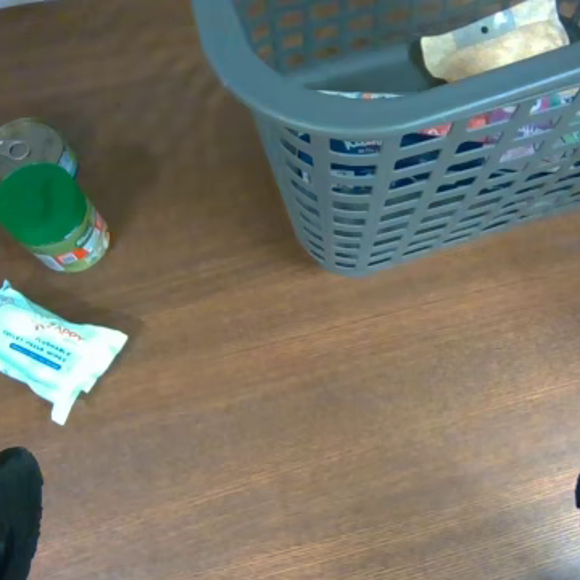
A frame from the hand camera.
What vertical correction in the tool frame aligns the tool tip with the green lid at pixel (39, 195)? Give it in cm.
Down by 4.3 centimetres
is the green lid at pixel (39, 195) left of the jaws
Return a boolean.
True
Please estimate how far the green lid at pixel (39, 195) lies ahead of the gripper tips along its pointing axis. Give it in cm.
33.7 centimetres
